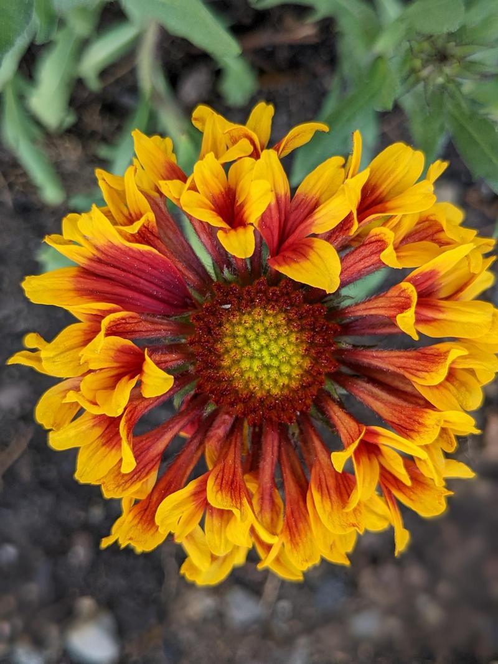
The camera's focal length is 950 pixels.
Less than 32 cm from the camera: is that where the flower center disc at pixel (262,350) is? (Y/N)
Y
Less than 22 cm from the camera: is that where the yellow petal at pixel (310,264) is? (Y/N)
Y
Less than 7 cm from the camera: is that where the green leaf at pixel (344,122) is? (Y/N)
N
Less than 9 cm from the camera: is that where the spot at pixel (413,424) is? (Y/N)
N
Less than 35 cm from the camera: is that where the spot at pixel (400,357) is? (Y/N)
Y
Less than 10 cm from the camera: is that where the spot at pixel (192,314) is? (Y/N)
N
